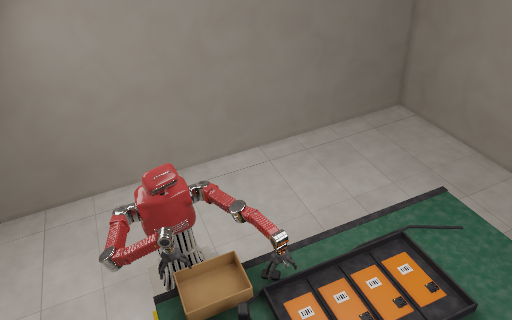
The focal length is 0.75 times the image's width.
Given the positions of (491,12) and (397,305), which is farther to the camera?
(491,12)

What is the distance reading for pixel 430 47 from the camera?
418.0 cm

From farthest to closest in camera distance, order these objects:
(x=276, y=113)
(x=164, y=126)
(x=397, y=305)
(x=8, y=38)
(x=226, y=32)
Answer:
(x=276, y=113) → (x=164, y=126) → (x=226, y=32) → (x=8, y=38) → (x=397, y=305)

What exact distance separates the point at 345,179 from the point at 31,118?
287.1 centimetres

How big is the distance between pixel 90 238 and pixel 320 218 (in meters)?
2.028

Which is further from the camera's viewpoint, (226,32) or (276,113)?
(276,113)

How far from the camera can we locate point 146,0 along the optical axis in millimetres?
3144

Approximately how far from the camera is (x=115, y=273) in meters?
3.084

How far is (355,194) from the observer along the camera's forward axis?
3618mm

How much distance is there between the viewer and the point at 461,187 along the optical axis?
11.768 ft

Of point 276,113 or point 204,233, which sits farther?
point 276,113

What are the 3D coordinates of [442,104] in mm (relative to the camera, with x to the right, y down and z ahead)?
(2042, -608, 4253)

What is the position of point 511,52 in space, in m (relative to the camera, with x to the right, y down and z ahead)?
(2.207, -0.929, 3.356)

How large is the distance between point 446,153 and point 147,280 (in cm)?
314.9

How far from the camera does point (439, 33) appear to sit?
4.015m

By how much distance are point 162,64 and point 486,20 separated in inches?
115.40

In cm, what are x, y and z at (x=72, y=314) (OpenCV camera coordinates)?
(-132.9, 111.9, 281.3)

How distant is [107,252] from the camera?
1.900m

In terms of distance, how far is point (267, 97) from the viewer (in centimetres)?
408.4

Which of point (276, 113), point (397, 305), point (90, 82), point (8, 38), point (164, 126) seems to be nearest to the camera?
point (397, 305)

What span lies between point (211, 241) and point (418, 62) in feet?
10.063

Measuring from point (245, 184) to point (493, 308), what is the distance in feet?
7.926

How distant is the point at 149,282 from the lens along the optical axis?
298.9 cm
